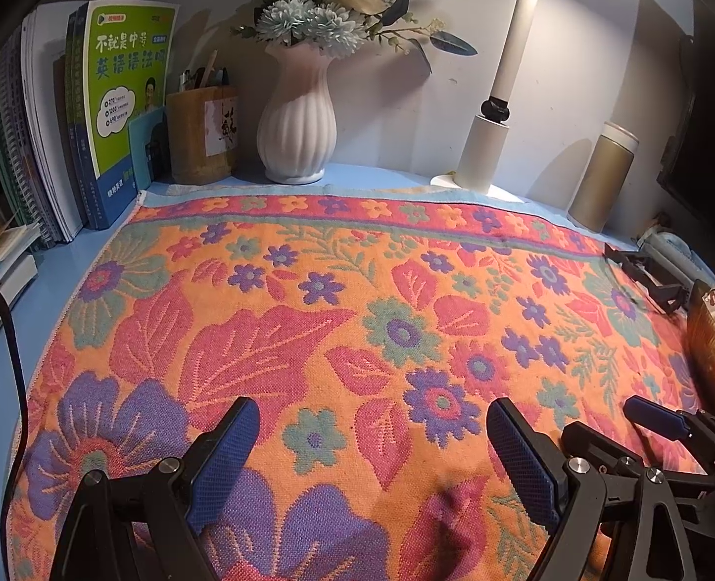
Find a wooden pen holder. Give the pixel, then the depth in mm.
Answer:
(202, 135), 290 mm

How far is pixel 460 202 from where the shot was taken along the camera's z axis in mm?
295

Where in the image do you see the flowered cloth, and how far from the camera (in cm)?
[318,314], 17.8 cm

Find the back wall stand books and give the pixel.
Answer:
(95, 125)

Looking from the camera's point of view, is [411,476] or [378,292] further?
[378,292]

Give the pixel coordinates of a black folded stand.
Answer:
(649,276)

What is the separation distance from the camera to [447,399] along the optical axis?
145mm

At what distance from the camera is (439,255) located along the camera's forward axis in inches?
9.68

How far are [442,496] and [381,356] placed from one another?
0.080m

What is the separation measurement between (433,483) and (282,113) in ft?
1.115

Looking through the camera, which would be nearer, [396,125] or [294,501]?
[294,501]

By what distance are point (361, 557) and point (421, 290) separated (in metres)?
0.166

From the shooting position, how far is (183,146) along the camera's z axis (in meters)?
0.291

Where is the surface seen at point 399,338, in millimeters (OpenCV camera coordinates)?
(24, 28, 173)

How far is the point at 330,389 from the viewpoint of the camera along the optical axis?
0.142m

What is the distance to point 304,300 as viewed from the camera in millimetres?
185

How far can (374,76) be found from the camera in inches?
13.02

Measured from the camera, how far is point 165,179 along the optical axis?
332 millimetres

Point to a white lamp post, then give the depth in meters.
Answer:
[496,106], 0.293 meters

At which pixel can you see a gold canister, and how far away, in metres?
(600, 175), 0.346 metres

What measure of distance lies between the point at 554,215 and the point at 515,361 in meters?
0.384

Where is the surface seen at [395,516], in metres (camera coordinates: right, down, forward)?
(0.015, 0.091, 0.099)
